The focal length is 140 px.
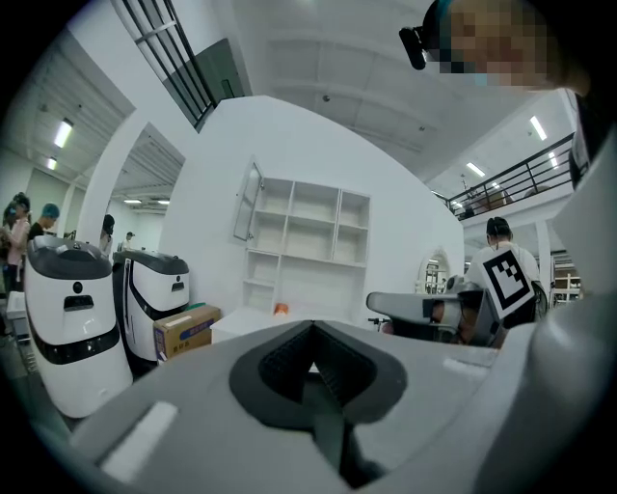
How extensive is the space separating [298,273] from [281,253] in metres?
0.313

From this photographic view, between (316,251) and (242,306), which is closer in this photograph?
(242,306)

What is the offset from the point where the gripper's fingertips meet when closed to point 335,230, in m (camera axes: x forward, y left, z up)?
(1.030, -0.200, 0.184)

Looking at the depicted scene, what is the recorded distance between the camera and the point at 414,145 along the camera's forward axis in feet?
12.461

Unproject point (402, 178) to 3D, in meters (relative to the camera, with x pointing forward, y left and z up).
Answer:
(1.553, -1.167, 0.865)

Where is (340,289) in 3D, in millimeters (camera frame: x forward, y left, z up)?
(1321, -291, -410)

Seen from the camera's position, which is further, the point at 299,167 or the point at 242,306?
the point at 299,167

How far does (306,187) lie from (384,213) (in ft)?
2.891

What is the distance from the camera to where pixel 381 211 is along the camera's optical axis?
145.6cm

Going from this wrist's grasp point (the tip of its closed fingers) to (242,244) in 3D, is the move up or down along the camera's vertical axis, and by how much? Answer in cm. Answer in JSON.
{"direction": "up", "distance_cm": 6.7}

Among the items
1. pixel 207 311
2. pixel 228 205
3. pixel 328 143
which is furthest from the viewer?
pixel 328 143

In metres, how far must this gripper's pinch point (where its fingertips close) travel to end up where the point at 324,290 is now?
1.256

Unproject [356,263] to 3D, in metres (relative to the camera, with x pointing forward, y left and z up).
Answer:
(1.132, -0.372, -0.140)

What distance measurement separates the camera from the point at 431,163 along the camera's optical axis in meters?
3.831

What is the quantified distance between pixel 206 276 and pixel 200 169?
1271mm

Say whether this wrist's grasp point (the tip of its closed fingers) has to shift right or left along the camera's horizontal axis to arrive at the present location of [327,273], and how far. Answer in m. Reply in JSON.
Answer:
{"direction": "right", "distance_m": 0.154}

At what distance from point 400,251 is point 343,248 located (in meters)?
0.651

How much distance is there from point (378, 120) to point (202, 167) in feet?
15.926

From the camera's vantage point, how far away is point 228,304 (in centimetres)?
121.5

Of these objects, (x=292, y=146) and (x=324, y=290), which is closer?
(x=324, y=290)

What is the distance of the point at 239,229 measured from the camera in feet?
3.015

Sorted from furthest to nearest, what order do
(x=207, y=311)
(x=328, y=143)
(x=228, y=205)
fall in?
(x=328, y=143)
(x=228, y=205)
(x=207, y=311)

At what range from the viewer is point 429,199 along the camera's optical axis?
5.108 ft

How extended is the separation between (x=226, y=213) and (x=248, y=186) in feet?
1.917

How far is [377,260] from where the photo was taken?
138.6 centimetres

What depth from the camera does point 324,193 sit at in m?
1.298

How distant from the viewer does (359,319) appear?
1198 mm
